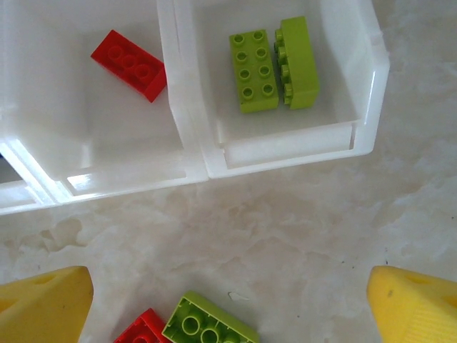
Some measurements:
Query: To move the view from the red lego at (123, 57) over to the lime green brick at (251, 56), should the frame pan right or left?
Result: right
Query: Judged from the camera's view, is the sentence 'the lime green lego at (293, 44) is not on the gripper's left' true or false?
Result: true
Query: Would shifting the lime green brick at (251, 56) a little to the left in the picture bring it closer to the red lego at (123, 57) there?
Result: yes
